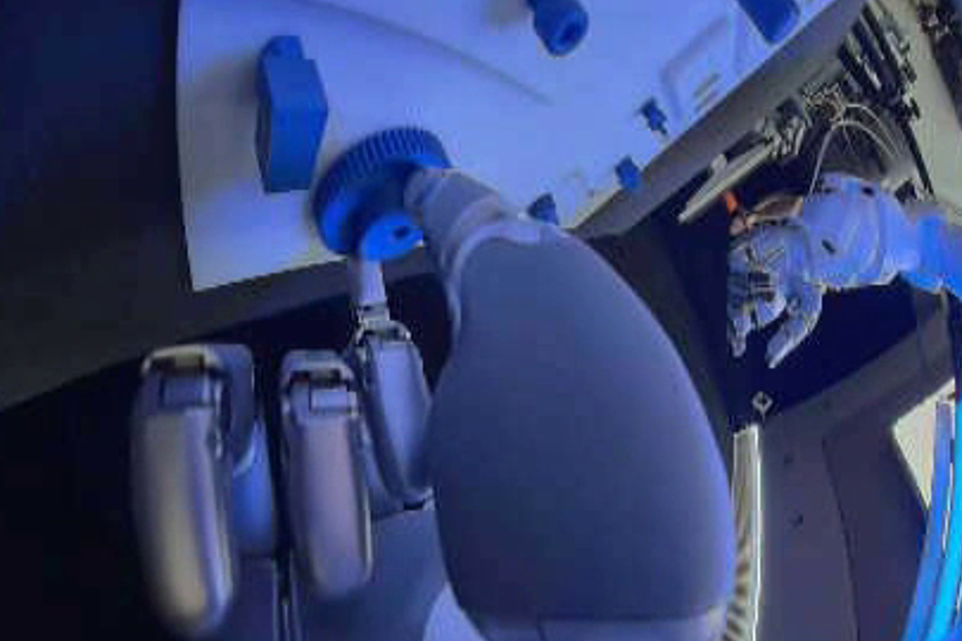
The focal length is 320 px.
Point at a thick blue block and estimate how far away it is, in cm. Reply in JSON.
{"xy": [293, 100], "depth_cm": 5.5}
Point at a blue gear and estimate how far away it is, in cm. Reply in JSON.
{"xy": [359, 202], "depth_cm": 11.7}
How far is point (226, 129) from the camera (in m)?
0.071
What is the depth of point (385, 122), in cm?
10.3
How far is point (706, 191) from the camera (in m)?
1.249
